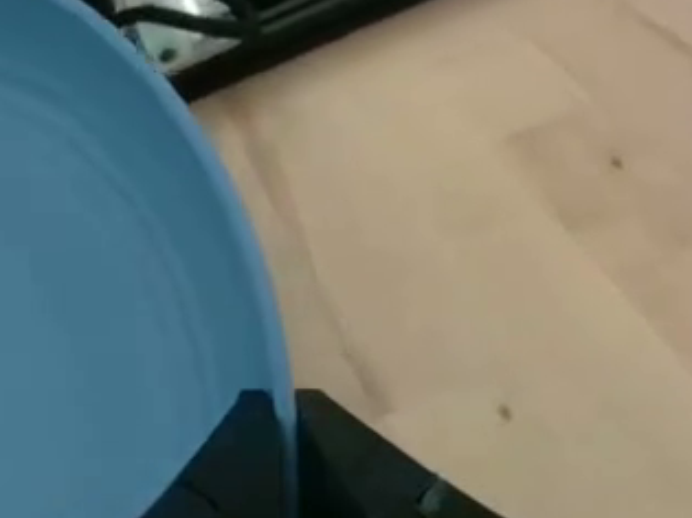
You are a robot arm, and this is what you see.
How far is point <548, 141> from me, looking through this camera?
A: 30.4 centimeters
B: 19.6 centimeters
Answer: A: 30.4 centimeters
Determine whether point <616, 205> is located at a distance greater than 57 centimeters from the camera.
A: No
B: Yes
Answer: A: No
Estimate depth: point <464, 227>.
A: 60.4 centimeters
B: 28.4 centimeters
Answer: B: 28.4 centimeters
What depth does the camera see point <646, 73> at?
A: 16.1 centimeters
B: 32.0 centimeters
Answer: B: 32.0 centimeters
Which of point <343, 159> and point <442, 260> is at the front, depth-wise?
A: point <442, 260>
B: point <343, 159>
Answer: A: point <442, 260>
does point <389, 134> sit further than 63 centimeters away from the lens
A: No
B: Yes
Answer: A: No
